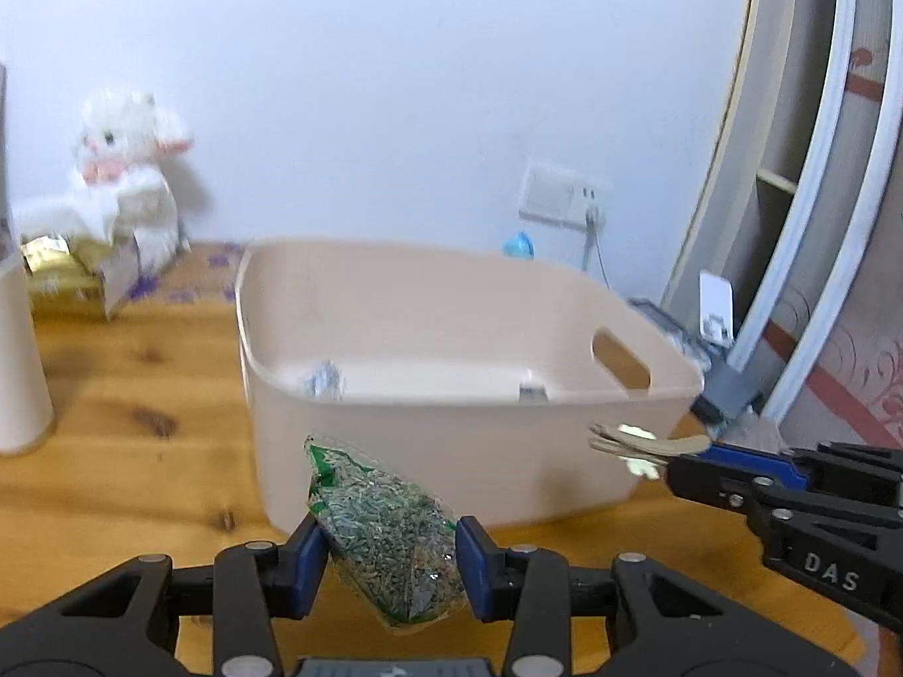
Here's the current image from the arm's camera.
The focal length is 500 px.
Q1. A robot computes the horizontal offset from the green packet at (x=390, y=535) to the white plush toy in image pixels, with x increasing rightward. Is that offset negative or positive?
A. positive B. negative
A1. B

Q2. To push the white plush toy off the farther of the photo's left and right edges, which side of it do I poke, right or left?
A. left B. right
A2. A

Q3. Suppose the wrist-camera picture is spun 180 degrees. Of the white plush toy or the green packet at (x=390, y=535), which ends up closer to the image's bottom?
A. the green packet B. the white plush toy
A3. B

Q4. If depth keying removed only the more distant of the white plush toy and the green packet at (x=390, y=535), would the green packet at (x=390, y=535) stay in the picture?
A. no B. yes
A4. B

Q5. Consider two claims. First: the green packet at (x=390, y=535) is farther from the lens than the white plush toy. Second: the white plush toy is farther from the lens than the green packet at (x=390, y=535). Which one is correct, the first claim or the second claim?
A. the second claim B. the first claim
A5. A

